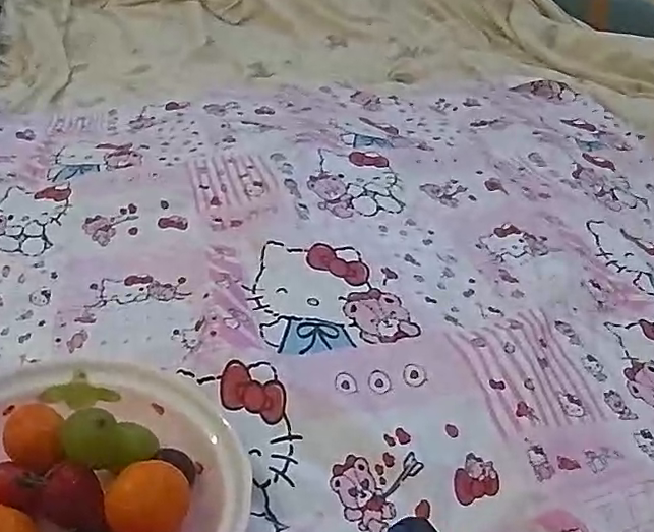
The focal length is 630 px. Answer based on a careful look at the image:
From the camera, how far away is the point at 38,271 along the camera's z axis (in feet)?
1.55

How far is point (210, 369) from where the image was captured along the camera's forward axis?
0.38 meters

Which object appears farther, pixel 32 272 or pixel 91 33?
pixel 91 33

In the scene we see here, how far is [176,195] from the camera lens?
589 mm

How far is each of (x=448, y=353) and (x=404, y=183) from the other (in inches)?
10.49

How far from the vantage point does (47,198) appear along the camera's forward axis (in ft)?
1.89

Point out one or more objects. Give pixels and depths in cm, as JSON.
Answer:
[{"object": "pink cartoon-cat bedspread", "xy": [514, 303], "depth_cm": 45.6}, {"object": "white plate", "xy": [219, 430], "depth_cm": 33.4}, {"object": "cream blanket", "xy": [310, 8], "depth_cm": 134.5}]

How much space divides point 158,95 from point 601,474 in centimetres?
83.5

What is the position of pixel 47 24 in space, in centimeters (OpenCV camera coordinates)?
(-57.7, -55.6, 122.2)

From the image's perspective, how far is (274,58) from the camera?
1119 mm

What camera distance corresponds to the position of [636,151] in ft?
2.56

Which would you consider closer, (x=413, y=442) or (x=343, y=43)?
(x=413, y=442)

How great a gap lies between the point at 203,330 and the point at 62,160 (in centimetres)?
38.0

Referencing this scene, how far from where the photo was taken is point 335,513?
1.020 ft

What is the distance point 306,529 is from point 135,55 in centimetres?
112.4

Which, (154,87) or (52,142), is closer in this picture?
(52,142)

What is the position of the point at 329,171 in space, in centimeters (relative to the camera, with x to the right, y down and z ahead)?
(0.5, -9.5, 63.6)

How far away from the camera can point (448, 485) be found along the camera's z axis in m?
0.32
